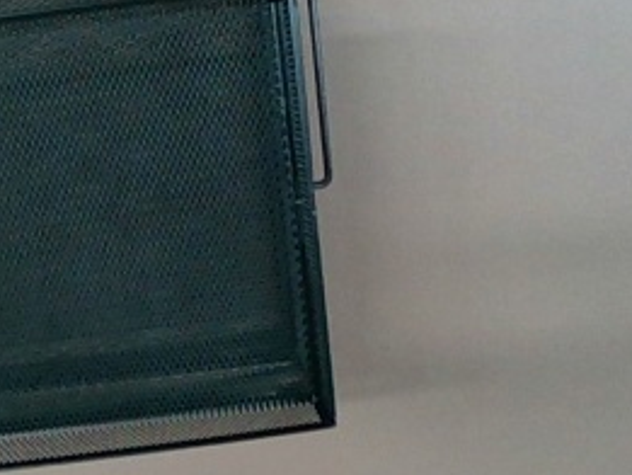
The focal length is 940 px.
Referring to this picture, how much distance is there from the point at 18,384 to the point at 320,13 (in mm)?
280

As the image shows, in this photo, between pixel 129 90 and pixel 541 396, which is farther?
pixel 541 396

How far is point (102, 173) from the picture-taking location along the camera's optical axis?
0.532 m

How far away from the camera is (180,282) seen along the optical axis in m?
0.551

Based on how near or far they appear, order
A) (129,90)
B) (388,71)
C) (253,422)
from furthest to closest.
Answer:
(388,71)
(129,90)
(253,422)

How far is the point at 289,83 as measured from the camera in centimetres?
42.0

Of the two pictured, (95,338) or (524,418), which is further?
(524,418)

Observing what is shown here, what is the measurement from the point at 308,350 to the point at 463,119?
0.195 meters

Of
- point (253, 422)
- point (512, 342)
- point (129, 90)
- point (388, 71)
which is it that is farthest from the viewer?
point (512, 342)

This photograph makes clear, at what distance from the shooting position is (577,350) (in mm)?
613

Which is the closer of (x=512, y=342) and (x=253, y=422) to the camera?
(x=253, y=422)

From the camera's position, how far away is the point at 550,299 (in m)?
0.604

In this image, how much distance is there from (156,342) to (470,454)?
0.212 metres

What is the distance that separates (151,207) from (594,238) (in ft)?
0.878

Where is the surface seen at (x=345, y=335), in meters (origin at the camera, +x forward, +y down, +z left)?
(0.587, 0.060, -0.016)

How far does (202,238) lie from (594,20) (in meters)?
0.260

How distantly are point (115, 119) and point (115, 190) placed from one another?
4.1 centimetres

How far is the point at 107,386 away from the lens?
1.644 ft

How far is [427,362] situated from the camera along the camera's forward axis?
0.599 metres

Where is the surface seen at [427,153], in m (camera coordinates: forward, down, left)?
(0.575, -0.050, -0.063)

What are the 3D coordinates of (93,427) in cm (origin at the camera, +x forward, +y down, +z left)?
(43.0, 8.9, 10.4)

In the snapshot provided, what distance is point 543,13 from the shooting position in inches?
22.47

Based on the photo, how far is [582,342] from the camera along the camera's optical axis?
2.009 ft
